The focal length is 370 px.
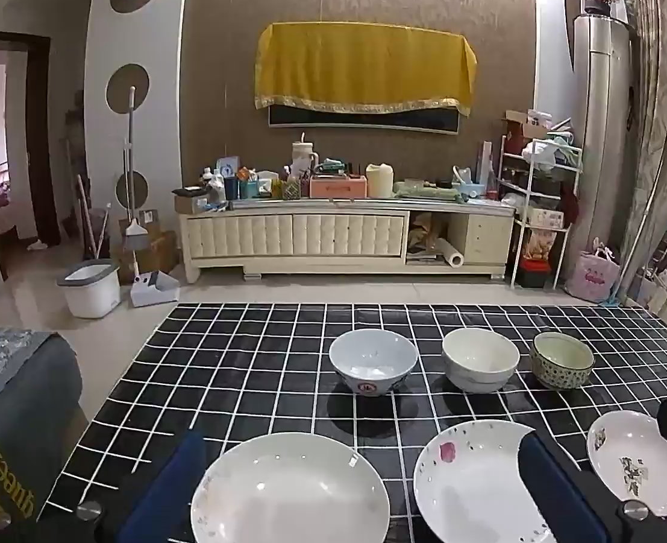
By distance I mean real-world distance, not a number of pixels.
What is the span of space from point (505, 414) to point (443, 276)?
63.34 inches

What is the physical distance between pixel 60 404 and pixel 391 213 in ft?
5.181

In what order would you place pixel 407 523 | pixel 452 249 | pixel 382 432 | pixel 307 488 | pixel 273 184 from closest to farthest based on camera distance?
1. pixel 407 523
2. pixel 307 488
3. pixel 382 432
4. pixel 273 184
5. pixel 452 249

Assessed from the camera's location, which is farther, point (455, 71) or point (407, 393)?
point (455, 71)

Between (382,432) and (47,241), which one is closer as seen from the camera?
(382,432)

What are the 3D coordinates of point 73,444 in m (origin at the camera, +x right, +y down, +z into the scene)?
(-0.566, 0.338, 0.576)

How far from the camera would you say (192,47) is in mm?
1749

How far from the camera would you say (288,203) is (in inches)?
68.57

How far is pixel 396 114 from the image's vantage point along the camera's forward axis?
6.190ft

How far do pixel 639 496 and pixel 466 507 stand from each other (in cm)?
22.3

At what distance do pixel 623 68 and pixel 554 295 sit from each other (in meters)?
1.472

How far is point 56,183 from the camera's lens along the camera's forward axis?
2733 millimetres

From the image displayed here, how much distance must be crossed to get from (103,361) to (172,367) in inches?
39.13

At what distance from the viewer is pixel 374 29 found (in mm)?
1691

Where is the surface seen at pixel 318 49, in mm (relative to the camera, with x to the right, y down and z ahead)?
(-100, -1195, 1728)

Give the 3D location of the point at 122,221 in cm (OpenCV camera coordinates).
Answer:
(-114.3, -30.1, 175.7)

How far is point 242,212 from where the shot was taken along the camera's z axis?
1755 mm

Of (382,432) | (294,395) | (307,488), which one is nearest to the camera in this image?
(307,488)

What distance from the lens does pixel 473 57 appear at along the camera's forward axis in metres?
1.711

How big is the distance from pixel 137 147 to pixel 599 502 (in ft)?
7.855

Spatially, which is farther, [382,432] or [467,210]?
[467,210]

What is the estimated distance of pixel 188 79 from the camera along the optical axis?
1.827m

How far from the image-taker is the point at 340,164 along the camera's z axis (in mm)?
1734
